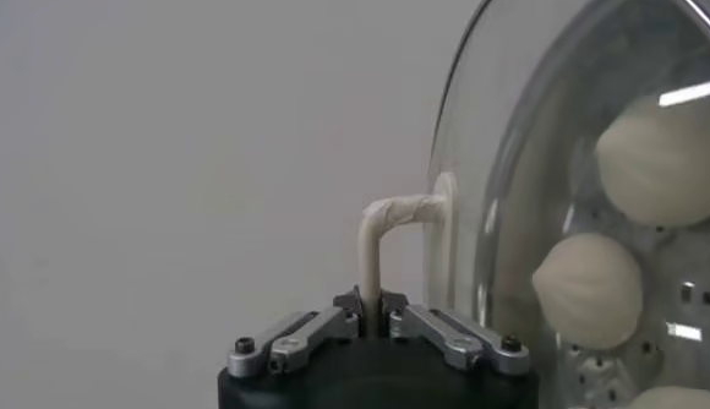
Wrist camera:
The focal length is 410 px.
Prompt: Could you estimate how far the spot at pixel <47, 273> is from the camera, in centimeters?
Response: I'd estimate 49.3 cm.

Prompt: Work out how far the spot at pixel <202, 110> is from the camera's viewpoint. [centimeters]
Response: The spot at pixel <202, 110> sits about 52.7 cm away.

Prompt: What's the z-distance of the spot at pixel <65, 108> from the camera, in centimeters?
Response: It's 51.5 cm away.

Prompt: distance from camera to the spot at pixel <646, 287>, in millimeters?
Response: That's 250 mm.

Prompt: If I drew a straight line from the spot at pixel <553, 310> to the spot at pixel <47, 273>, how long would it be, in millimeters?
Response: Around 568 mm, point to point.

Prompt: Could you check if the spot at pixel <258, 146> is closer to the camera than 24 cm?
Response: No.

